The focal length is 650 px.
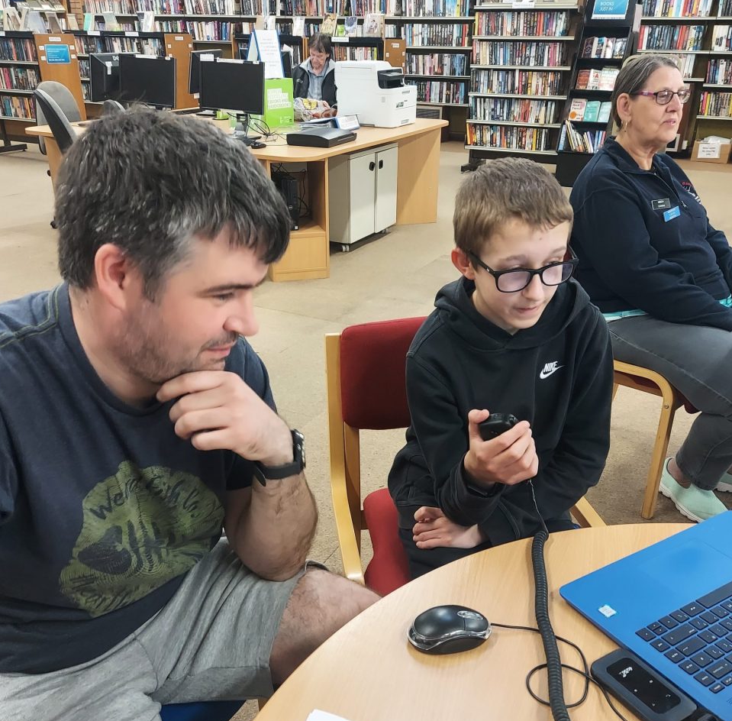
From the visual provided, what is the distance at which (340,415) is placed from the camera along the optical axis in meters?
1.44

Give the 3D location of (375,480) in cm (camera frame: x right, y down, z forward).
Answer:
(3, 42, 229)

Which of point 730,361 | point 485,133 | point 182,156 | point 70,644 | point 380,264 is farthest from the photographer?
point 485,133

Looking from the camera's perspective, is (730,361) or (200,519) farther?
(730,361)

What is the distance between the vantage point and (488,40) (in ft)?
22.3

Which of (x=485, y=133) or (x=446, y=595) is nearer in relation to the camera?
(x=446, y=595)

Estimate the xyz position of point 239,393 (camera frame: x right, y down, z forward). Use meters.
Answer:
(-0.18, 0.05, 0.93)

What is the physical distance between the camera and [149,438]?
0.95 metres

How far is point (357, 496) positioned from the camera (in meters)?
1.52

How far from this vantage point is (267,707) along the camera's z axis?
73 cm

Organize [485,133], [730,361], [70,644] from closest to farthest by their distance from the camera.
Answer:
[70,644] → [730,361] → [485,133]

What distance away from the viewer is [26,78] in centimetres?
816

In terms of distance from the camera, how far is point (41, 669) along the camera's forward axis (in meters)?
0.94

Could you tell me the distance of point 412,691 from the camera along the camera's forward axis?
2.43ft

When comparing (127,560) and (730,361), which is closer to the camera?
(127,560)

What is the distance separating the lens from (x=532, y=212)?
118 cm

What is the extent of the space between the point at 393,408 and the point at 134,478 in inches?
25.8

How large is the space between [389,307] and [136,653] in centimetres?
288

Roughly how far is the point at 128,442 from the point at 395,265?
3611mm

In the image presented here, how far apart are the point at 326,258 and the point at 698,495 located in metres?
2.74

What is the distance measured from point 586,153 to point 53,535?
6310 mm

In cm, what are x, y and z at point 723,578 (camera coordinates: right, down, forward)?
(48, 29, 88)

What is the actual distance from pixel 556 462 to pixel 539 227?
0.47 m
